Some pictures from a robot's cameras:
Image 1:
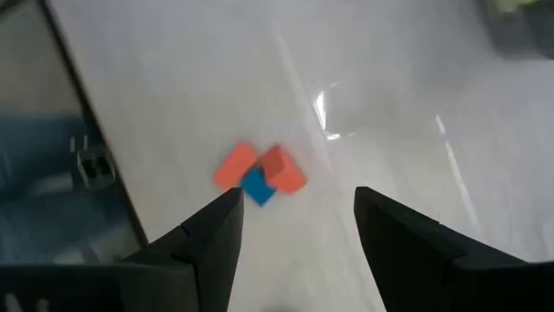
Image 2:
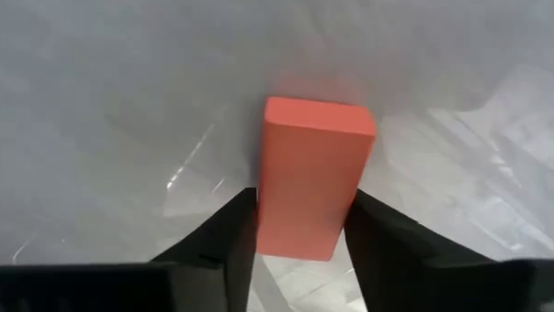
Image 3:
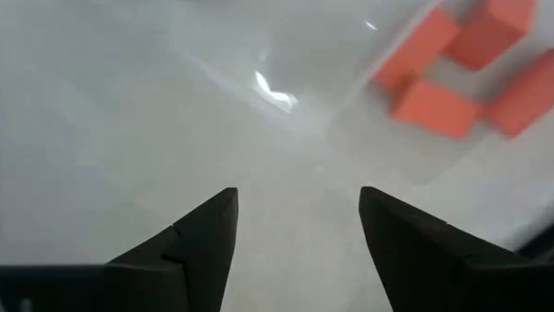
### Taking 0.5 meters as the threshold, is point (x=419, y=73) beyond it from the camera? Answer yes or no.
no

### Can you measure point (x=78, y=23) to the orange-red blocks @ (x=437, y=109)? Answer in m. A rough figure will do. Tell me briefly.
roughly 0.30 meters

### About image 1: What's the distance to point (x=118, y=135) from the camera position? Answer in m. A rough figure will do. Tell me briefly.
Roughly 0.42 meters from the viewpoint.

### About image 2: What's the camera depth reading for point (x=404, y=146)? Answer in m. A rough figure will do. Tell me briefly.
Around 0.09 meters.

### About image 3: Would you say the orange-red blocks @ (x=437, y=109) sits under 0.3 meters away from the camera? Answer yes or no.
yes

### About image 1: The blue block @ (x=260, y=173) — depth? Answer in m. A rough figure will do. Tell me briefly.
About 0.35 meters.

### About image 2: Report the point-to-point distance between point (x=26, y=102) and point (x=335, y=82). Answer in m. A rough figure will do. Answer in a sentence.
The distance is about 0.10 meters.

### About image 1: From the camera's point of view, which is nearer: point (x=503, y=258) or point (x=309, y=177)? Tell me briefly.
Point (x=503, y=258).

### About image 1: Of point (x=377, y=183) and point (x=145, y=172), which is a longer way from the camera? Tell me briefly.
Farther: point (x=145, y=172)

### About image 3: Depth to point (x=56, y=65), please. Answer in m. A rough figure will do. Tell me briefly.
0.27 meters from the camera.

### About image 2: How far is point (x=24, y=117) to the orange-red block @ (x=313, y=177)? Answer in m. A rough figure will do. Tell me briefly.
0.10 meters or so.

